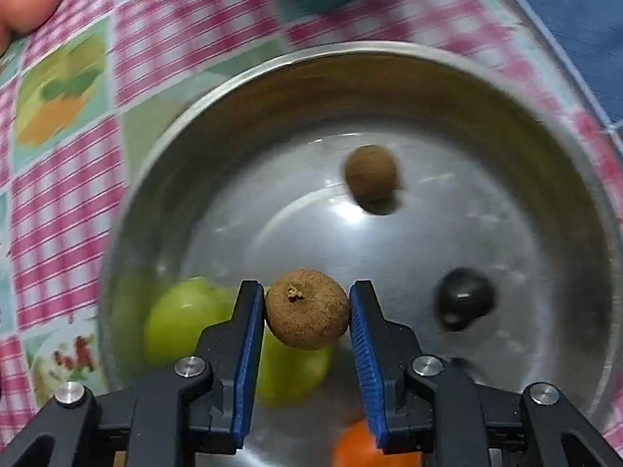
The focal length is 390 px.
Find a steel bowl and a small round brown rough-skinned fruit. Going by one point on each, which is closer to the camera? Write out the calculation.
Steel bowl: pixel (241, 192), depth ≈ 19.8 cm
Small round brown rough-skinned fruit: pixel (305, 305), depth ≈ 11.0 cm
Depths: 11.0 < 19.8
Closer to the camera: small round brown rough-skinned fruit
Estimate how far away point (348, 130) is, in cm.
19.2
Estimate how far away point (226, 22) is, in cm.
24.3
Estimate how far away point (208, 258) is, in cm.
19.1
